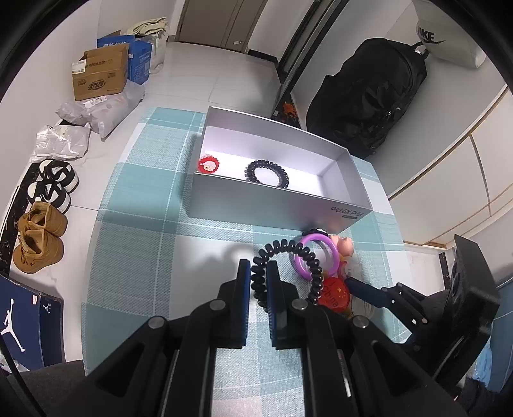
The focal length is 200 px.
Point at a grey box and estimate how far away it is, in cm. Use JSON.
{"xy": [308, 196], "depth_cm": 16.0}
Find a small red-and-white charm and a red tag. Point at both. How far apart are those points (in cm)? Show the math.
Small red-and-white charm: pixel (209, 164), depth ≈ 20.0 cm
Red tag: pixel (335, 296), depth ≈ 18.1 cm
Gap across the image ≈ 19.1 cm
Depth gap = 20.0 - 18.1 = 1.9 cm
Distance = sqrt(gap across the image^2 + depth gap^2) = sqrt(19.1^2 + 1.9^2) = 19.2 cm
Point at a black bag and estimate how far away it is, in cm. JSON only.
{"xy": [357, 105], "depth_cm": 40.0}
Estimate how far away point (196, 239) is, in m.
0.173
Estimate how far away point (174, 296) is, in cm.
14.2
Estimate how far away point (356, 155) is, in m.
0.498
